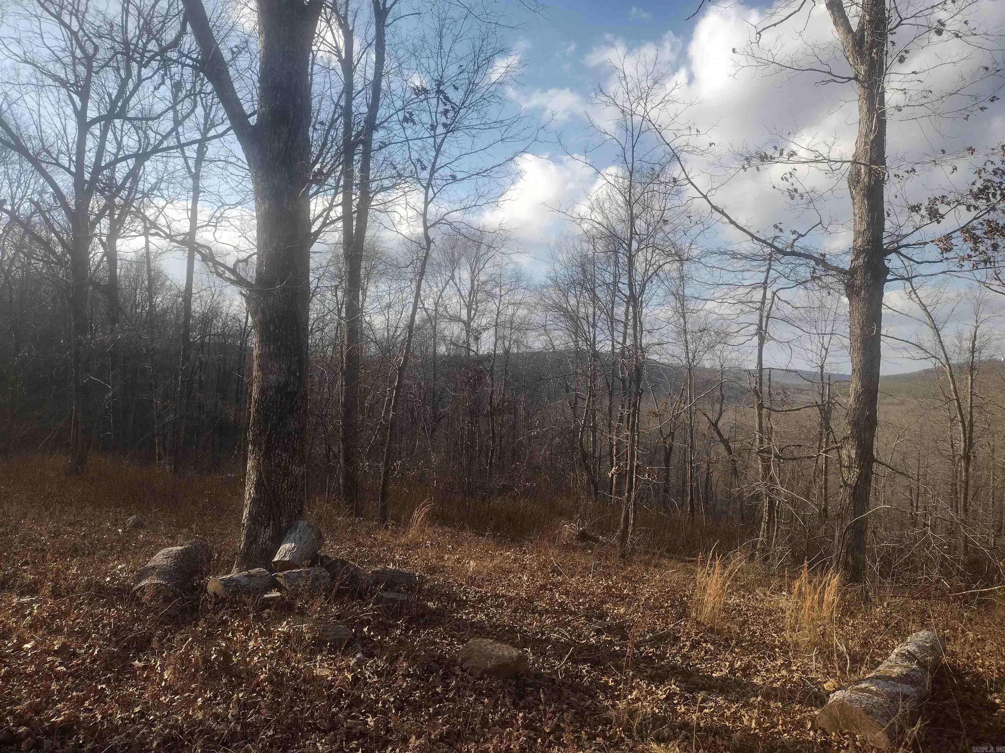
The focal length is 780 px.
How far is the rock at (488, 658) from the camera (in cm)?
410.0
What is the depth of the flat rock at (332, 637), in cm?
450.0
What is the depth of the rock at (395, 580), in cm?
615.0
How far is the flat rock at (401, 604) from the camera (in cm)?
520.0
